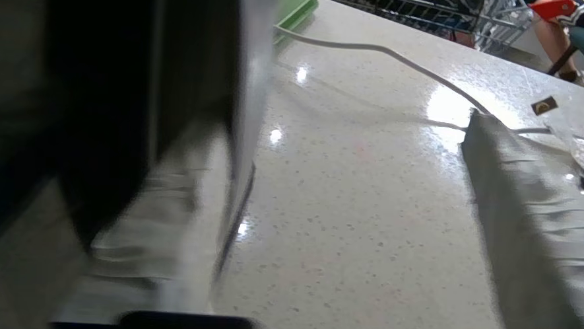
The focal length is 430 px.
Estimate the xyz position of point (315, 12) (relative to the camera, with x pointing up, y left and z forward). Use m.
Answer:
(0.224, -0.035, 0.617)

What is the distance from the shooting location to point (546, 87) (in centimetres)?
62.5

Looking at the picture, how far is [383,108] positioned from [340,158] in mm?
111

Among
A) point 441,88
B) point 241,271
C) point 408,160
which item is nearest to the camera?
point 241,271

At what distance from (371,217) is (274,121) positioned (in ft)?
0.448

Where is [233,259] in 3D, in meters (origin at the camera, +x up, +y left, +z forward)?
(-0.065, 0.040, 0.300)

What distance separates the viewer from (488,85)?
580 millimetres

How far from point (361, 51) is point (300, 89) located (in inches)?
5.74

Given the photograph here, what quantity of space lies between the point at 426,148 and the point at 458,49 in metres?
0.295

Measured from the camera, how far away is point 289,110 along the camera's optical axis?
0.437 m

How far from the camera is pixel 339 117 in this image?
1.464 feet

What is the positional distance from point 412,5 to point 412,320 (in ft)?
3.069

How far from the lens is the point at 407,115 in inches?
18.78

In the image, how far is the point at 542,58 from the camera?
2180 mm

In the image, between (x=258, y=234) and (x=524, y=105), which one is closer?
(x=258, y=234)

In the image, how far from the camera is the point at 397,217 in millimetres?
362

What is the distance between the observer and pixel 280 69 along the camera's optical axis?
19.17 inches

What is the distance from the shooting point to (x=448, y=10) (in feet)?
3.348

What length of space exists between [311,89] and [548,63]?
216.6 cm

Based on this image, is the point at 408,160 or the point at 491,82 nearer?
the point at 408,160

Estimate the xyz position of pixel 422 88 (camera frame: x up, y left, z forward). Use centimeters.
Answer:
(9.7, -16.6, 52.9)

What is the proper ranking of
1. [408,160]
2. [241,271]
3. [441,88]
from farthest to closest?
[441,88], [408,160], [241,271]

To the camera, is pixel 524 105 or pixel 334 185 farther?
pixel 524 105
